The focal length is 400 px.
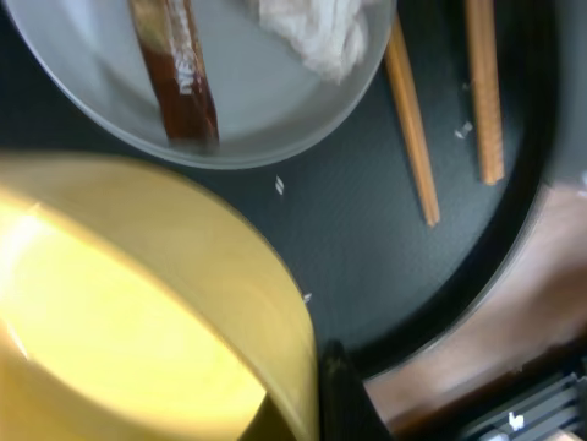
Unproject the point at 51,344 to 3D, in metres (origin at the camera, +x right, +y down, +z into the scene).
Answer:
(-0.075, 0.039, 0.128)

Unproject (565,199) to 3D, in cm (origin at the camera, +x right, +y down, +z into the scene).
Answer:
(20.4, -1.6, 28.3)

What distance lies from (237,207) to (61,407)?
0.422 feet

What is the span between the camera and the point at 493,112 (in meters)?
0.252

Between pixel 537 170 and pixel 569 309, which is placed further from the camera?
pixel 569 309

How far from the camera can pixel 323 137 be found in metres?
0.212

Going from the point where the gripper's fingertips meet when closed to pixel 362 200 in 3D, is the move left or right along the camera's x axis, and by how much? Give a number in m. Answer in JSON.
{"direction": "right", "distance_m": 0.038}

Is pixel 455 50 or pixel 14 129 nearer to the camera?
pixel 14 129

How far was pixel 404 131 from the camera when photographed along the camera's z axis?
242mm

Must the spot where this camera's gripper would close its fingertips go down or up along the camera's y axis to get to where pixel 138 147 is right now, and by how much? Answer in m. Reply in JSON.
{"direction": "up", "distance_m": 0.069}

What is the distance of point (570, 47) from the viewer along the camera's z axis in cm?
24.2

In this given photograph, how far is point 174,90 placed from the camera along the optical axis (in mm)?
189

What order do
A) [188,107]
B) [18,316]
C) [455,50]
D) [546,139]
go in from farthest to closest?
[546,139] > [455,50] > [188,107] > [18,316]

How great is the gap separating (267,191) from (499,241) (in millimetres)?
169

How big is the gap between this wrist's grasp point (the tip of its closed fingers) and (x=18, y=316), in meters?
0.093

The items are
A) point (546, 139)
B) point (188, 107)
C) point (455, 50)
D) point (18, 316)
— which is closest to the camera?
point (18, 316)

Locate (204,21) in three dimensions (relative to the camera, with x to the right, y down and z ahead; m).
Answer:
(-0.045, -0.102, 0.206)

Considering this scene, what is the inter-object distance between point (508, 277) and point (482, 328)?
0.143 ft

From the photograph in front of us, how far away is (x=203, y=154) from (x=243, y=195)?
3.6cm

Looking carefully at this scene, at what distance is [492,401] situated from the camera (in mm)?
308

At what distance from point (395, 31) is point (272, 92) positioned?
0.081 meters

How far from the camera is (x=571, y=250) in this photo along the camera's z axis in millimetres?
294

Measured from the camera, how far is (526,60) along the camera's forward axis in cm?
24.9

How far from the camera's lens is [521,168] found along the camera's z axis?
26.5 centimetres

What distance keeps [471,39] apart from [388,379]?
0.771 ft

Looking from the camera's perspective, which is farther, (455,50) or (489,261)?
(489,261)

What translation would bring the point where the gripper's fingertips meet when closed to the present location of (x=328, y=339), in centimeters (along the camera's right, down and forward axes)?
(1.8, 4.5, 16.8)
